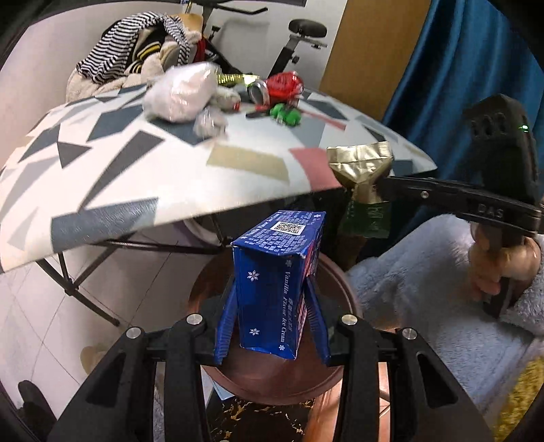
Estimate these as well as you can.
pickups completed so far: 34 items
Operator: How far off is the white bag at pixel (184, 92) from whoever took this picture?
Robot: 0.220 m
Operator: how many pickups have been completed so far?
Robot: 34 items
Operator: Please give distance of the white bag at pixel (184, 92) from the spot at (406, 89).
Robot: 0.770 m
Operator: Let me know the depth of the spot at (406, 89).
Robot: 0.532 m
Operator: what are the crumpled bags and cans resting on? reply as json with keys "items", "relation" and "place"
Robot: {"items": "crumpled bags and cans", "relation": "on", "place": "table with a geometric patterned cover"}
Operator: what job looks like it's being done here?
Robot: clearing trash into a bin
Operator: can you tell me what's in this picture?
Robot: a gripper holds a blue box over a round brown bin beside a patterned table with crumpled trash on it, while someone at the right holds another gripper with a gold wrapper.
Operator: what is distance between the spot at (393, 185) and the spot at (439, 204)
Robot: 0.041 m
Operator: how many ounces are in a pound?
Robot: 16 ounces
